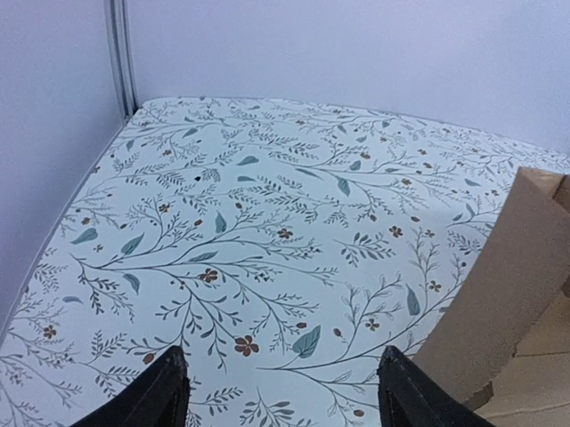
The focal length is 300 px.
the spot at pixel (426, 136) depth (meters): 0.513
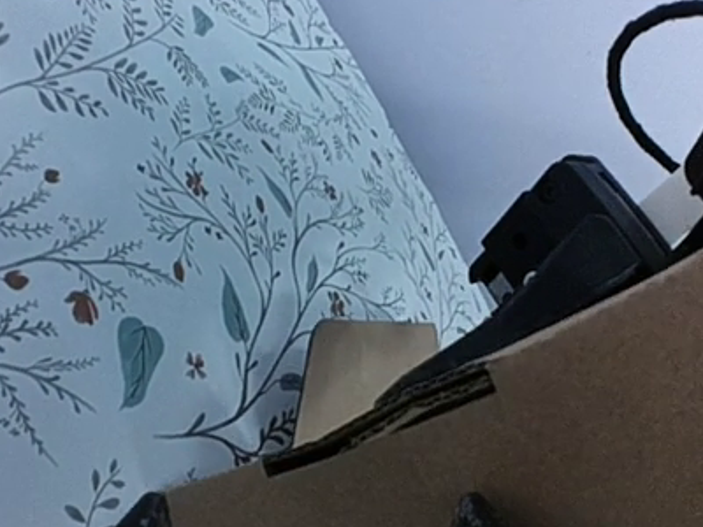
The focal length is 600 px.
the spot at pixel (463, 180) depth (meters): 0.649
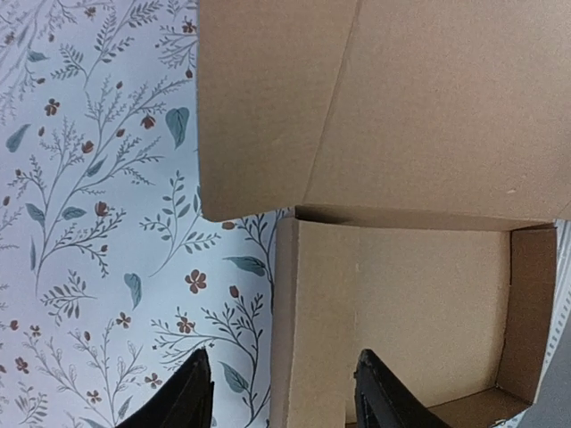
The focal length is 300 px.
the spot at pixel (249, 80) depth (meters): 0.091
